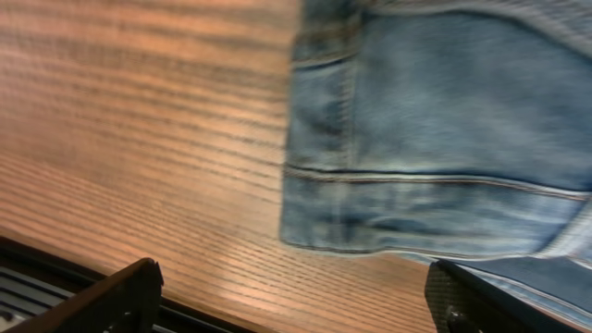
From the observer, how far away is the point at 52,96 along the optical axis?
6.04 inches

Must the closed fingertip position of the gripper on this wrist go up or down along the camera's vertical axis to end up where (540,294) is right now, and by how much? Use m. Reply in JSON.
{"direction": "down", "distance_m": 0.029}

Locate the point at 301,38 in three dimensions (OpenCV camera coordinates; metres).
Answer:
(0.003, -0.050, 0.117)

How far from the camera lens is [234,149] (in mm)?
146

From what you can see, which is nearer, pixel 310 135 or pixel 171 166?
pixel 310 135

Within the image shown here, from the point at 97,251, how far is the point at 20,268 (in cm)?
7.0

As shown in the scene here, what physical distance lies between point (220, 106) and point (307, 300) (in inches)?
5.09

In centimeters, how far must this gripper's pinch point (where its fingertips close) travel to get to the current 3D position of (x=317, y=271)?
8.5

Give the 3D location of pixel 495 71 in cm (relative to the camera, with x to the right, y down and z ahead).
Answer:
(7.5, -3.5, 11.0)

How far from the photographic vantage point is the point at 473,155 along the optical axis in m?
0.126

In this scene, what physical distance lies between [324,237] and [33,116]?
0.170 meters

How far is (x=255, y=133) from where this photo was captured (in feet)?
0.460

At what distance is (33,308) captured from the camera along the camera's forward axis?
0.241 m

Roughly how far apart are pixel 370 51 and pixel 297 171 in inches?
2.41

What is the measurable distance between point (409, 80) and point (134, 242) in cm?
18.8

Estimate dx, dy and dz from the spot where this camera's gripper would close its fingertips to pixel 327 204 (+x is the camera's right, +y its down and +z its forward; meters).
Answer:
(0.017, -0.016, 0.052)

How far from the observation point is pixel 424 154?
13.0 cm

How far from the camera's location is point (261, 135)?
0.140 m

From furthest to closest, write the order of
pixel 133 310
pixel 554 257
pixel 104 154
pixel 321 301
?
pixel 321 301, pixel 104 154, pixel 554 257, pixel 133 310

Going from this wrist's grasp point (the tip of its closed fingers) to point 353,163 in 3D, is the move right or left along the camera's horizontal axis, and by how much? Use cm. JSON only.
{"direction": "right", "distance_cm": 2.8}

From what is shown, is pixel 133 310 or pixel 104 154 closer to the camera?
pixel 133 310

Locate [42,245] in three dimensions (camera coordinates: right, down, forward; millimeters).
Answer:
(-183, 59, 217)

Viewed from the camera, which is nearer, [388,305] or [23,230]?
[388,305]

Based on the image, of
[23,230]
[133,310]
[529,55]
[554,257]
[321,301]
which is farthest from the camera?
[23,230]

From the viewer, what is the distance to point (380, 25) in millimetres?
110

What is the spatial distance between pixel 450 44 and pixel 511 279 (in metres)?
0.114

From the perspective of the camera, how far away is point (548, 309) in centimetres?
14.9
